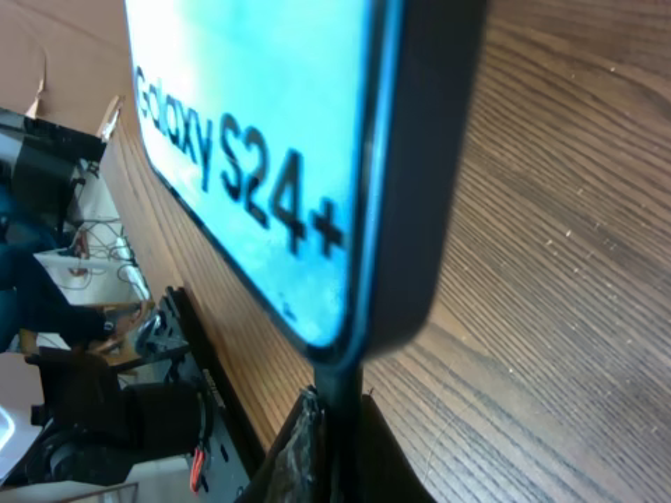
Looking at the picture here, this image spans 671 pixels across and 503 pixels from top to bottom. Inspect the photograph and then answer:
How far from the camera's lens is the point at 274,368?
1.272 feet

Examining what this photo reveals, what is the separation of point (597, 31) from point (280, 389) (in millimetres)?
329

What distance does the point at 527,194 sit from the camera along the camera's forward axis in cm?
25.3

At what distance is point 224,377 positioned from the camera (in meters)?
0.439

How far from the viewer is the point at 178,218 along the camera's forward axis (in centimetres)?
55.2

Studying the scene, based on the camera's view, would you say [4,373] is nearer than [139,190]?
Yes

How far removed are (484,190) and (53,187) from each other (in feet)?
12.777

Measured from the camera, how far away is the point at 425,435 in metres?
0.278

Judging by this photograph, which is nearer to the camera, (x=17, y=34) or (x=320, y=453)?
(x=320, y=453)

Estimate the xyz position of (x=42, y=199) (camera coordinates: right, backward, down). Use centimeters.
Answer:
(-218.0, -341.7, -39.1)

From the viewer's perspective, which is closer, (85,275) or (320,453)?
(320,453)

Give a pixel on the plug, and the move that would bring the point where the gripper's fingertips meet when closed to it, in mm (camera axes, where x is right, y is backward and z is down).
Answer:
(334, 405), offset (-3, 16, -7)

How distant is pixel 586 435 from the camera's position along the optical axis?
217 millimetres

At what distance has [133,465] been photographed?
1.129ft

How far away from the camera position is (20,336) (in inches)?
75.39

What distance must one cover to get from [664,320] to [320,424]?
0.197 m

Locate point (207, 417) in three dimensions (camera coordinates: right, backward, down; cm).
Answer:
(-10.9, -39.1, 14.2)

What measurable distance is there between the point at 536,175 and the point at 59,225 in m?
3.892
